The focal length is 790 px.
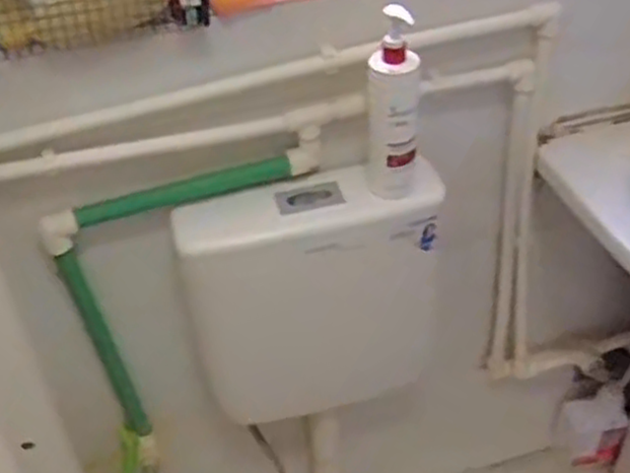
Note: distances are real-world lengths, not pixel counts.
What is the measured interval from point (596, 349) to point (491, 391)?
225mm

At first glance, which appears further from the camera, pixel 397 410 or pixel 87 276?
pixel 397 410

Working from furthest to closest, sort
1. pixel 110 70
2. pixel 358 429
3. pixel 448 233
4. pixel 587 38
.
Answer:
pixel 358 429
pixel 448 233
pixel 587 38
pixel 110 70

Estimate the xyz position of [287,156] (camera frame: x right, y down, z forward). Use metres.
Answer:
(-0.034, -0.100, 0.996)

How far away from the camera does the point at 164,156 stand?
0.958 meters

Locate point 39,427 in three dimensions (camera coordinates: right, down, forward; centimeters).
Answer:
(-34.6, 23.9, 100.2)

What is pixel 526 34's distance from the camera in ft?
3.312

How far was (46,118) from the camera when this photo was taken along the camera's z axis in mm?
883

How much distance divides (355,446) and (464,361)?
258 mm

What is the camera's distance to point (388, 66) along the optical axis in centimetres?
87.4

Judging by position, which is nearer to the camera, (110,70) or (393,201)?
(110,70)

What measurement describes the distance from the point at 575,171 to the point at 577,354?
1.516ft

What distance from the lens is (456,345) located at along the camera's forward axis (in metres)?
1.448

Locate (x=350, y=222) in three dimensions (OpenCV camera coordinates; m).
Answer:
(0.044, -0.017, 0.989)

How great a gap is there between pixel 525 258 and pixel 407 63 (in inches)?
20.52

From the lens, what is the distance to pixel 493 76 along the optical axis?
97.9 cm

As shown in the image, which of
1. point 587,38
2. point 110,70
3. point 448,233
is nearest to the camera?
point 110,70

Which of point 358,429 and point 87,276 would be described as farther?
point 358,429

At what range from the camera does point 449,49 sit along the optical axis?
102.1cm

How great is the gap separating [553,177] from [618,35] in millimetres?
215

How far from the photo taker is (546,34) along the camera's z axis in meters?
1.021

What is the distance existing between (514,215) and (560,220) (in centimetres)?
9.9

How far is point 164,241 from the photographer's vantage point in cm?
104.0
